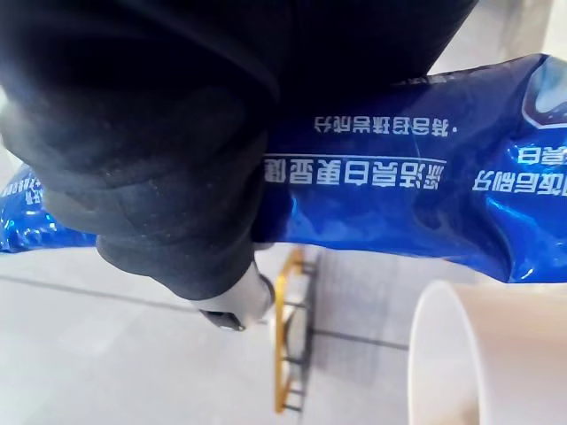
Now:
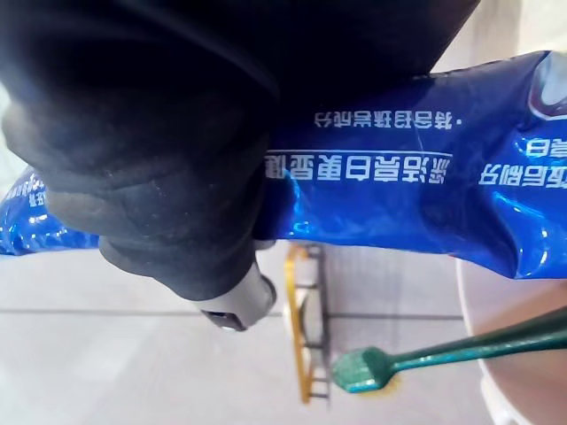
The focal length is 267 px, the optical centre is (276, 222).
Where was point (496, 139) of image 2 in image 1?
moved
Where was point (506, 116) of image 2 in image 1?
moved
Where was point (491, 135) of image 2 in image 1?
moved
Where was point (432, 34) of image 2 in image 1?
on the gripper
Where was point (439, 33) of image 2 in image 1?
on the gripper
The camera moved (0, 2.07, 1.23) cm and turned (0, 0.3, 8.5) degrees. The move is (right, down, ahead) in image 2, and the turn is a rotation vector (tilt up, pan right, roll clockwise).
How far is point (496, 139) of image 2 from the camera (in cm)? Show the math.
Same point in image 1: it moved, so can't triangulate
Depth ~ 7.2 cm
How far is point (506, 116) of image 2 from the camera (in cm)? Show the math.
Same point in image 1: it moved, so can't triangulate
Depth ~ 7.1 cm
